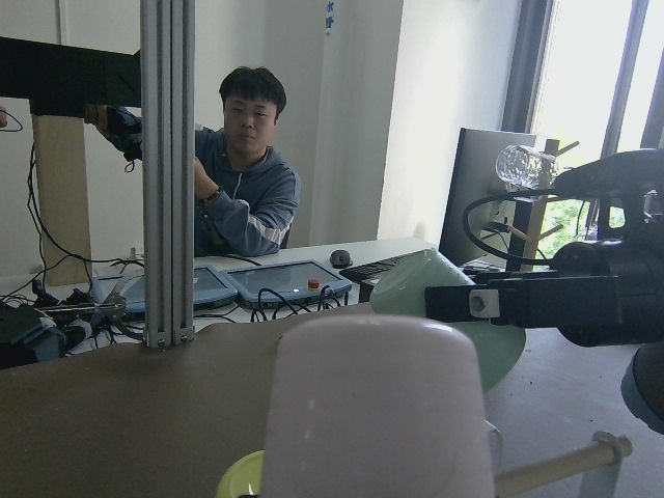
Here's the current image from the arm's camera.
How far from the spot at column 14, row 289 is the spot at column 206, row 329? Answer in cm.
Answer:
It's about 60.5 centimeters.
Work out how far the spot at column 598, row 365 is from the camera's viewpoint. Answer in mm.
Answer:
Looks like 764 millimeters.
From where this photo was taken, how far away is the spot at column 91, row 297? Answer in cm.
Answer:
The camera is 95.3 centimeters from the spot at column 91, row 297.
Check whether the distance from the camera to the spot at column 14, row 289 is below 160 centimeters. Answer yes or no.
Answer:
Yes
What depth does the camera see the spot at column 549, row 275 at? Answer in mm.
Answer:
Somewhere near 318 millimeters.
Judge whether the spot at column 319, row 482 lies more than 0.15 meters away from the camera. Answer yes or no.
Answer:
No
